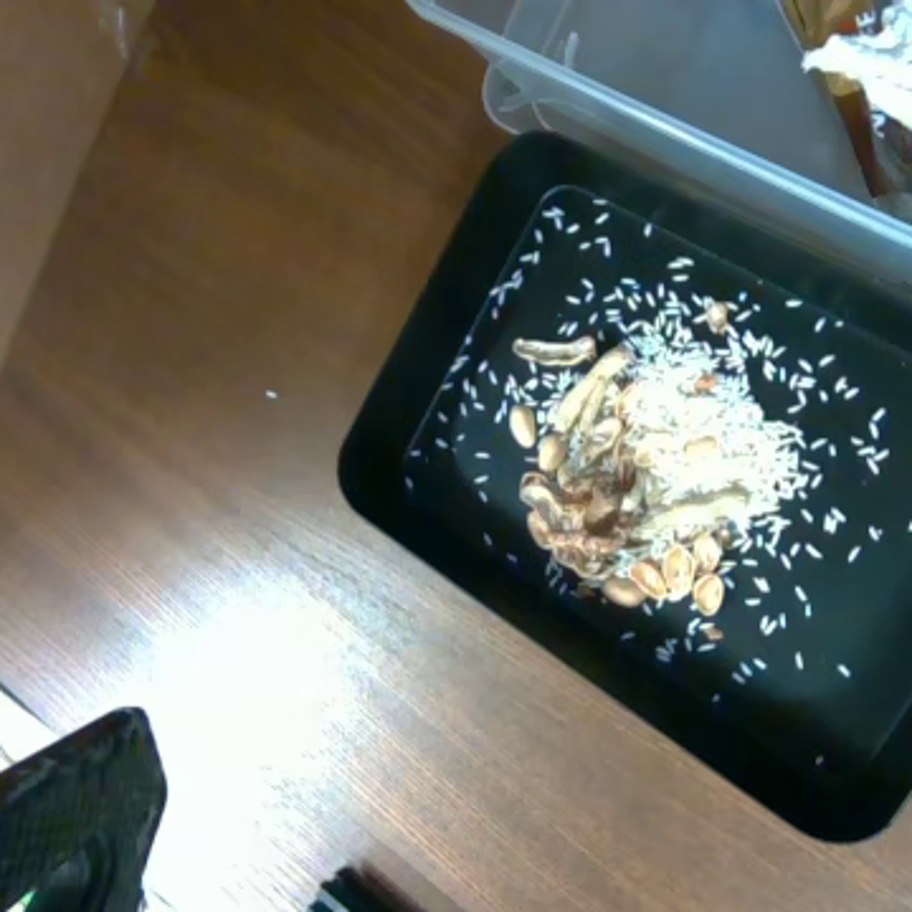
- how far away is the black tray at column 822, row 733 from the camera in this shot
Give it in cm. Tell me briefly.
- Around 33.9 cm.
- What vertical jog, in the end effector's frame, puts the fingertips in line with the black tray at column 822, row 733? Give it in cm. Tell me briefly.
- It's 17.9 cm down in the gripper's frame.
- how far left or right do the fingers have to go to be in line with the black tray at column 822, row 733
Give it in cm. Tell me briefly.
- That's 10.6 cm to the right.
